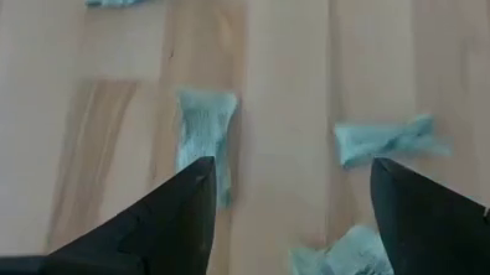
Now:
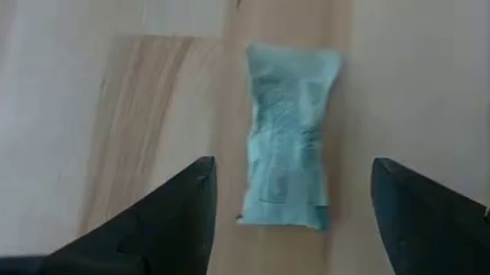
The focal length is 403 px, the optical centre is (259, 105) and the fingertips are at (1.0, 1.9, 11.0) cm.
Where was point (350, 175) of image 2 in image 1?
[243, 171]
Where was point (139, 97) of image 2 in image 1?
[98, 123]
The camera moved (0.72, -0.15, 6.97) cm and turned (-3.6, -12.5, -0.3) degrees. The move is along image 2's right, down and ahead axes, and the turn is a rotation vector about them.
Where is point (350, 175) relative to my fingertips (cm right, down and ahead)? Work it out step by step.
Match in image 1: (243, 171)
Lens distortion: small
Corrected for the turn = (243, 171) rotated by (3.6, 12.5, 0.3) degrees = (331, 146)
Shift in y = 146 - 175 = -29 px
Pixels from centre = 146 - 105 = 41 px
Depth = (focal length × move down - pixels from centre × move ahead) / shift = (403 × (-0.15) - 41 × 6.97) / (-29) = (-60.45 - 285.77) / (-29) = -346.22 / (-29) = 11.9 cm
Right of the camera = (x - centre x) × depth / focal length = (350 - 259) × 11.9 / 403 = 2.7 cm
Down from the camera = (y - centre y) × depth / focal length = (175 - 105) × 11.9 / 403 = 2.1 cm
From the fingertips = (right, down, depth) - fingertips = (2.7, 2.1, 11.9) - (1.0, 1.9, 11.0) = (1.7, 0.2, 0.9) cm
Between the fingers? maybe
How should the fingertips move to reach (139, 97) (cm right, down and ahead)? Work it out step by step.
Match in image 1: (98, 123)
Lens distortion: small
Corrected for the turn = (98, 123) rotated by (3.6, 12.5, 0.3) degrees = (193, 97)
Shift in x = 193 - 139 = 54 px
Pixels from centre = 193 - 259 = -66 px
Depth = (focal length × move right - pixels from centre × move ahead) / shift = (403 × 0.72 - (-66) × 6.97) / 54 = (290.16 - (-460.02)) / 54 = 750.18 / 54 = 13.9 cm
Right of the camera = (x - centre x) × depth / focal length = (139 - 259) × 13.9 / 403 = -4.1 cm
Down from the camera = (y - centre y) × depth / focal length = (97 - 105) × 13.9 / 403 = -0.3 cm
From the fingertips = (right, down, depth) - fingertips = (-4.1, -0.3, 13.9) - (1.0, 1.9, 11.0) = (-5.1, -2.2, 2.9) cm
Between the fingers? no
